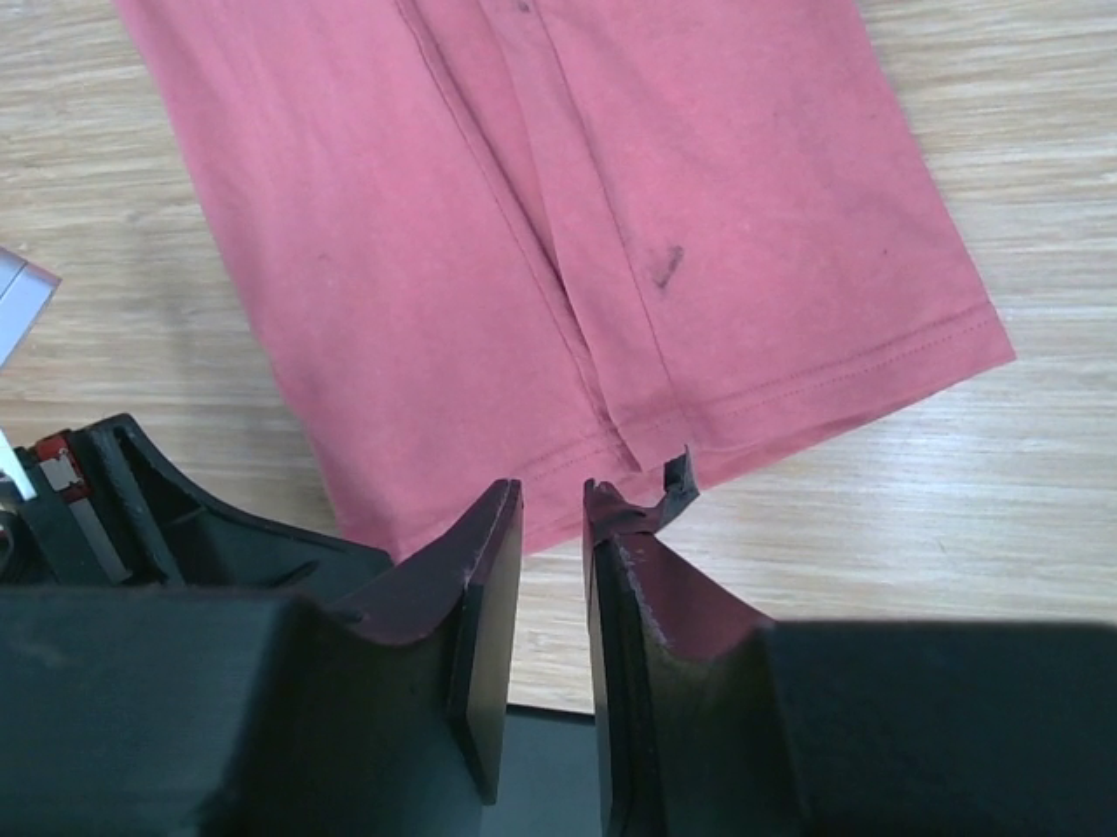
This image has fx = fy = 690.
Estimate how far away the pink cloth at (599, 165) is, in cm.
27.5
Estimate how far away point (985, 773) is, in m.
0.03
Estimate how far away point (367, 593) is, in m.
0.09
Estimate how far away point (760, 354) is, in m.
0.25
